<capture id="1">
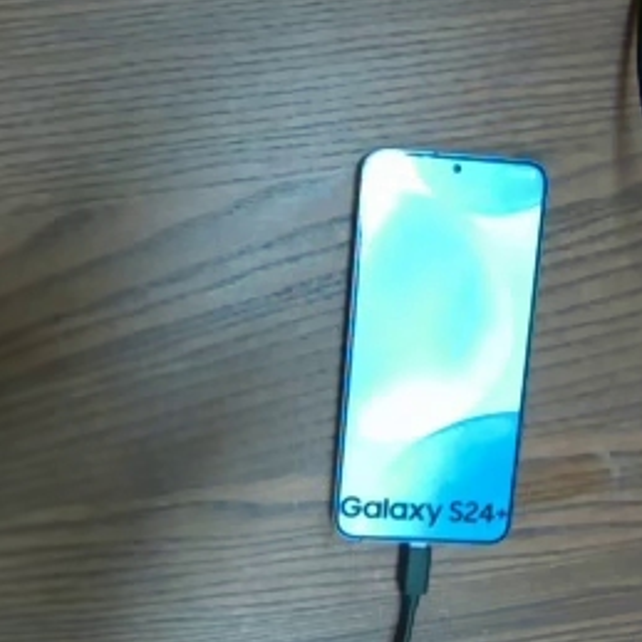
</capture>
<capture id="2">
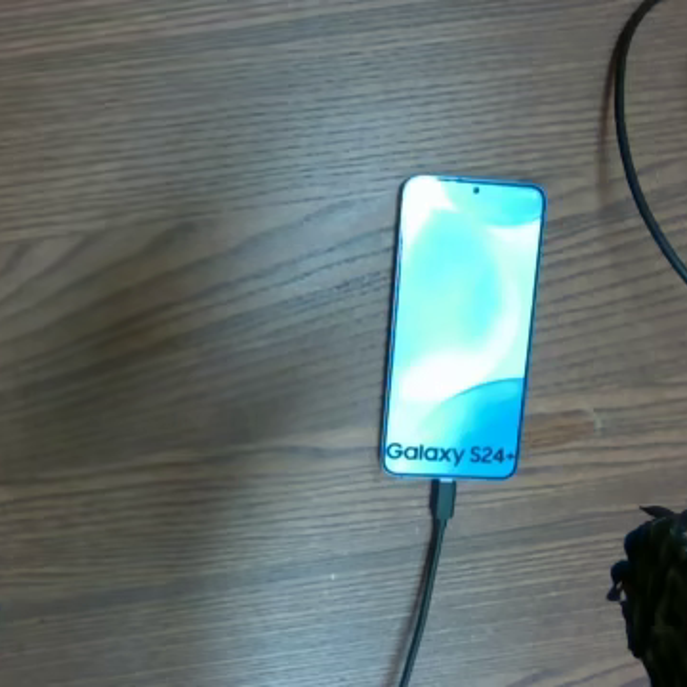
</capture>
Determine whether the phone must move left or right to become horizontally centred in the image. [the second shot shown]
Left.
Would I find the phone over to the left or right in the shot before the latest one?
Right.
